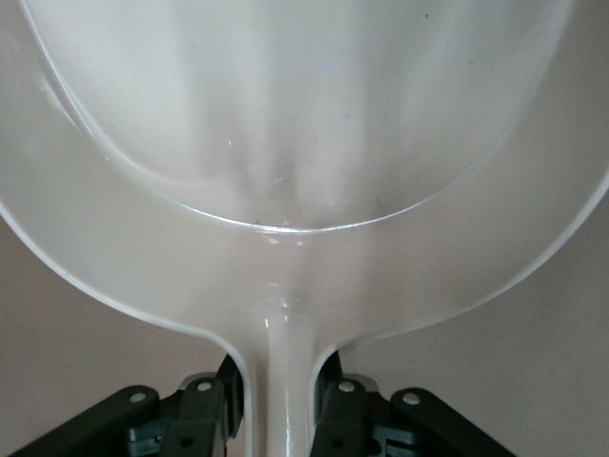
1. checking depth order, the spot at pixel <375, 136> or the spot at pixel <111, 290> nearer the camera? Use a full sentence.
Depth-wise, of the spot at pixel <375, 136> and the spot at pixel <111, 290>, the nearer is the spot at pixel <111, 290>.
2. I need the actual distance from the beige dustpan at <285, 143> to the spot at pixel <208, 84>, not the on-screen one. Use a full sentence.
The 3D distance between the beige dustpan at <285, 143> and the spot at pixel <208, 84> comes to 3.9 cm.
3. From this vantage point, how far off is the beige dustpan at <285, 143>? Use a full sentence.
The range from the camera to the beige dustpan at <285, 143> is 15.7 cm.
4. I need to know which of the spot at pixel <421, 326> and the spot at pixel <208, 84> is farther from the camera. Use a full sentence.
As for the spot at pixel <421, 326> and the spot at pixel <208, 84>, the farther away is the spot at pixel <208, 84>.
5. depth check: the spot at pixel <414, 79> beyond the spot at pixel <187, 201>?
no
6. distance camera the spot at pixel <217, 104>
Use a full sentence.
The spot at pixel <217, 104> sits 15.2 cm from the camera.
